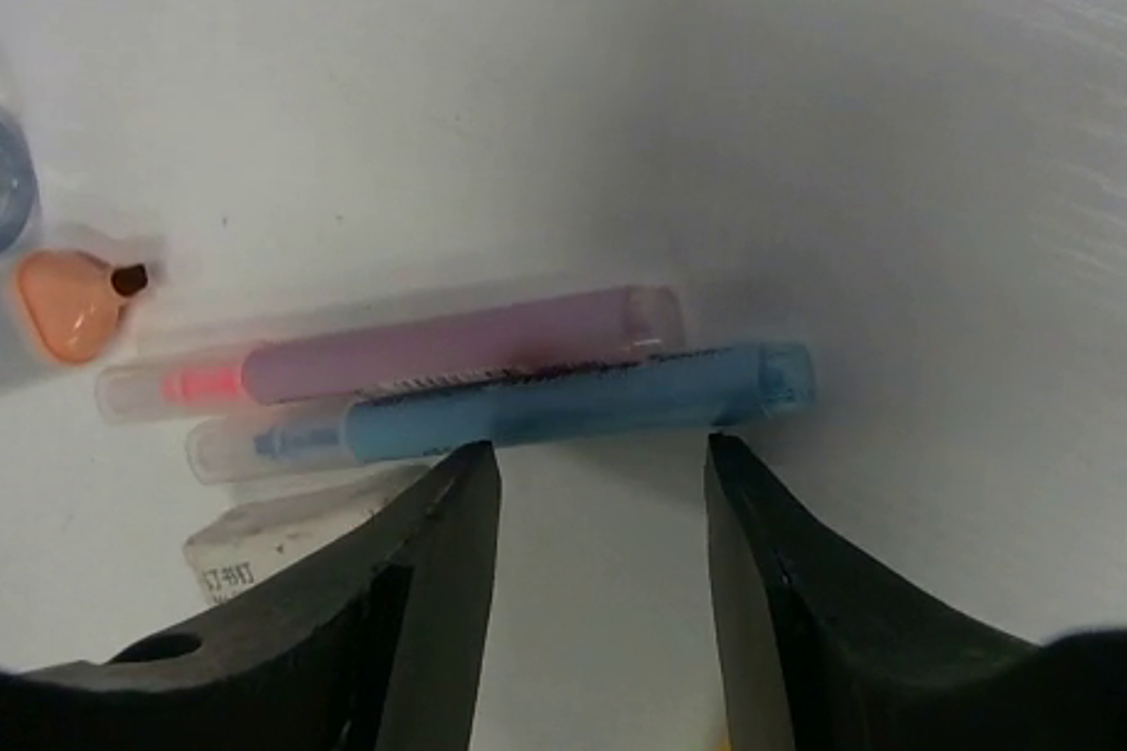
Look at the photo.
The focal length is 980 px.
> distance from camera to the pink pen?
~145 millimeters
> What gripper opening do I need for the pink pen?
~12 millimeters
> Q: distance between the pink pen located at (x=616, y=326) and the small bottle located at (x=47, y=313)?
~116 millimeters
